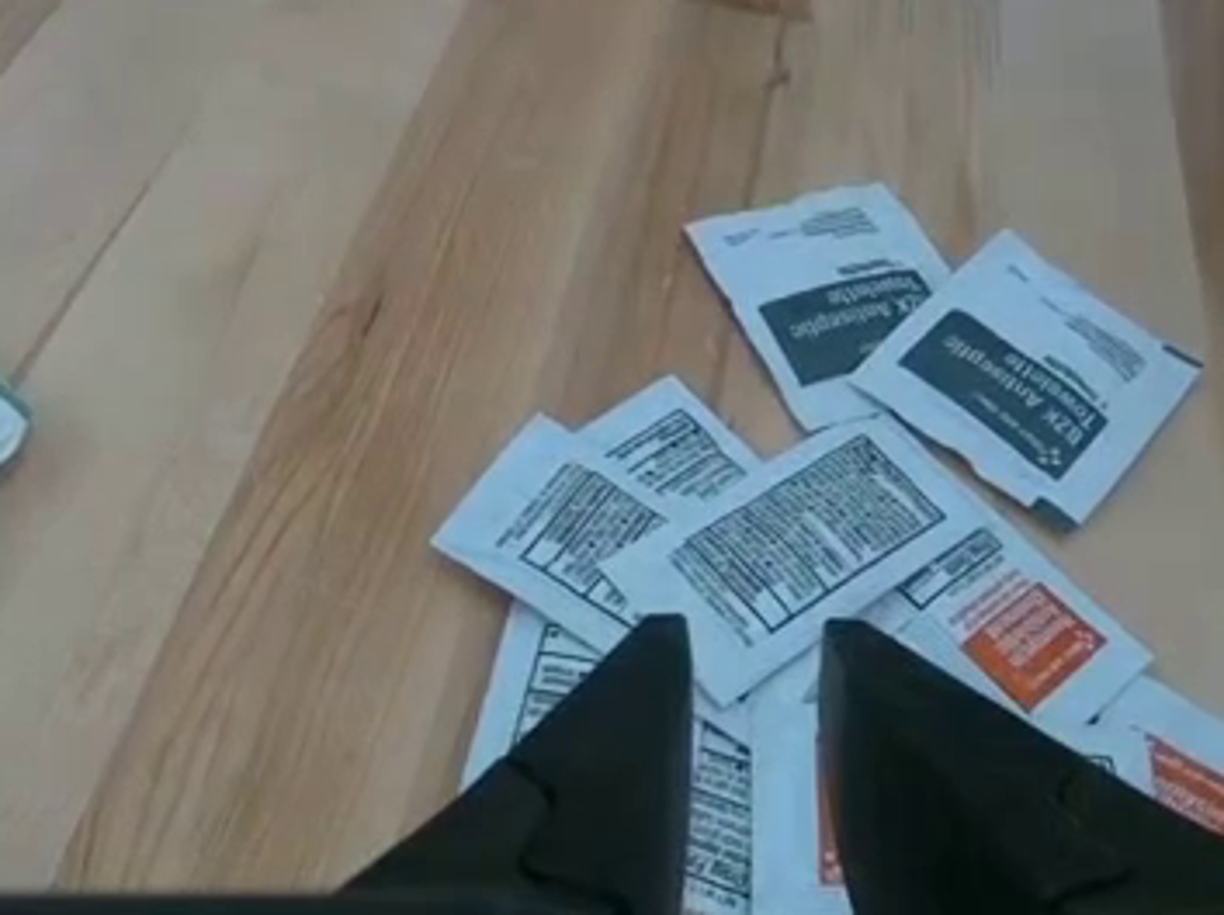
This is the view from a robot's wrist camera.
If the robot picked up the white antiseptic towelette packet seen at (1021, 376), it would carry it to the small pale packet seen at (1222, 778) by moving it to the right in the frame.
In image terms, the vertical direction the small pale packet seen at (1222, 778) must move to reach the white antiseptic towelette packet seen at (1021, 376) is up.
